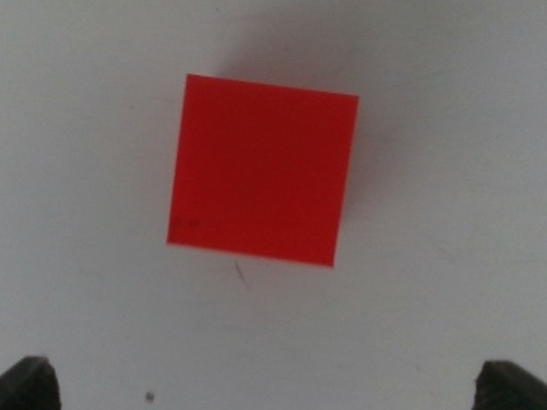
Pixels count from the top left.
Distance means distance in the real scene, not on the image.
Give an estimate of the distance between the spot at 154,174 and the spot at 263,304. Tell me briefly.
The distance is about 6.1 centimeters.

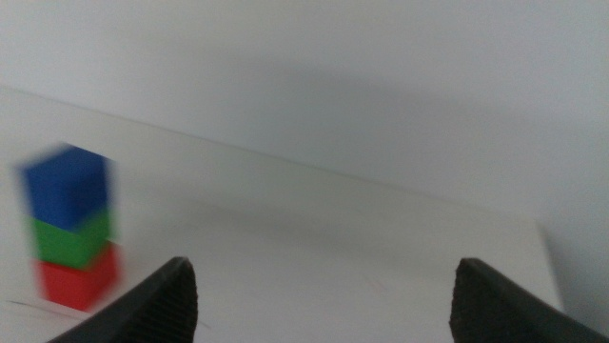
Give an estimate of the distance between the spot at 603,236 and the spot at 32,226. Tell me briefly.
The distance is about 71.8 centimeters.

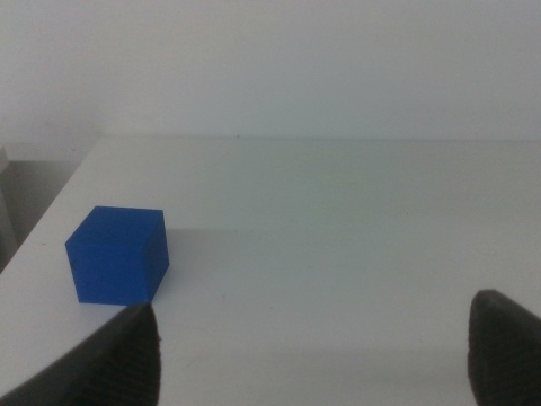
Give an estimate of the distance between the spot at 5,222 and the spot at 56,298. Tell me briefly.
The distance is about 33.7 centimeters.

